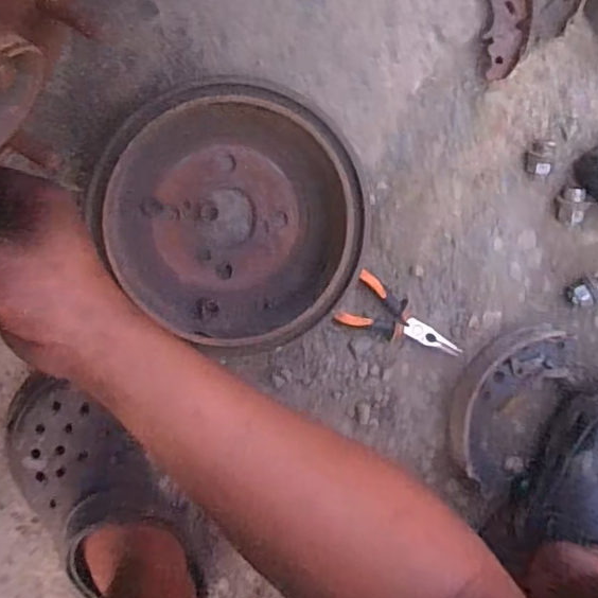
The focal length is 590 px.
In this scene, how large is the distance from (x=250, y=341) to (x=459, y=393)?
0.778 ft

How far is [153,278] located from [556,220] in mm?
400

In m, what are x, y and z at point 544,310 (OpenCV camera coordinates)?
(0.239, 0.005, 0.636)

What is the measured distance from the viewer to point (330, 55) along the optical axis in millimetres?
536

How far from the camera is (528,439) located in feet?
2.141

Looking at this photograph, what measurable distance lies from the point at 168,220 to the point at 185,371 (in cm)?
26.1

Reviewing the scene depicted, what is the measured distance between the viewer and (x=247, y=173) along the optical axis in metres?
0.536

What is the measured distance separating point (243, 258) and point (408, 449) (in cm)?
25.3

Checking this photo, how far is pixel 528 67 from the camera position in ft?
1.898

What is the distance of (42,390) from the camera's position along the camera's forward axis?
0.494 meters

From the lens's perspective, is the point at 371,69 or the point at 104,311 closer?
the point at 104,311

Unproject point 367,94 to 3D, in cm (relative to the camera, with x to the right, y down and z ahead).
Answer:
(6.2, -19.3, 54.7)

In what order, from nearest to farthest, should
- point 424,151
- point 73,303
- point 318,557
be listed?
point 73,303 < point 318,557 < point 424,151

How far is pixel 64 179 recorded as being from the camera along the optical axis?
1.668 ft

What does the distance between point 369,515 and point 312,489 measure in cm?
2.9

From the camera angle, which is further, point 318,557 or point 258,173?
point 258,173

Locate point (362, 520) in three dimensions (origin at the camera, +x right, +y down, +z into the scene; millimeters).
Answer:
(27, 102, 308)

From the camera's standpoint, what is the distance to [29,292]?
0.267 metres

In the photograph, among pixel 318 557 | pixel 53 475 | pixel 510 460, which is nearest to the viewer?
pixel 318 557

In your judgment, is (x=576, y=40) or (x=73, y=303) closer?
(x=73, y=303)

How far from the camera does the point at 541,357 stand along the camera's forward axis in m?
0.618

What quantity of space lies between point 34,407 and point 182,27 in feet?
1.183

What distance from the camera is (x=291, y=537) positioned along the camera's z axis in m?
0.309
